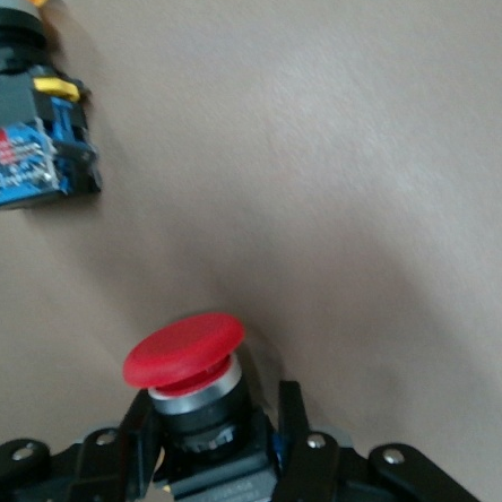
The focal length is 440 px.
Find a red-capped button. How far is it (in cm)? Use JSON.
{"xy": [181, 357], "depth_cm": 12.8}
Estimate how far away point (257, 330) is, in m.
0.160
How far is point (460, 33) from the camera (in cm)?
14.0
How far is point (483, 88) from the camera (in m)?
0.141
